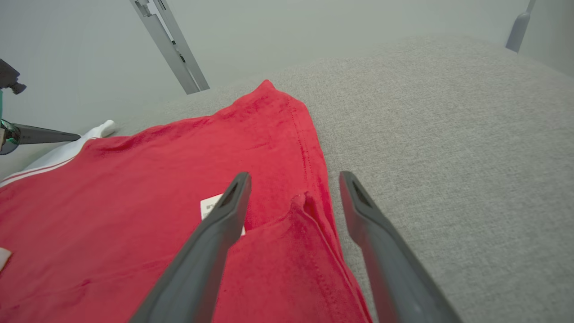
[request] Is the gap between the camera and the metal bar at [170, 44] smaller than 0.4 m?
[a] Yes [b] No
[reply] [b] No
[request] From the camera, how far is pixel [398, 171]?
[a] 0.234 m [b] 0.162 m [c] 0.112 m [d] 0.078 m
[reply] [b] 0.162 m
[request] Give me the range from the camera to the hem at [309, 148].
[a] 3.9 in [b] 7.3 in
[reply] [b] 7.3 in
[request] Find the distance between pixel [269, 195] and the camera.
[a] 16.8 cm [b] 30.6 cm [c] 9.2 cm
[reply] [a] 16.8 cm
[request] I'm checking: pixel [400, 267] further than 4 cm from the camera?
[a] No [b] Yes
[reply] [b] Yes
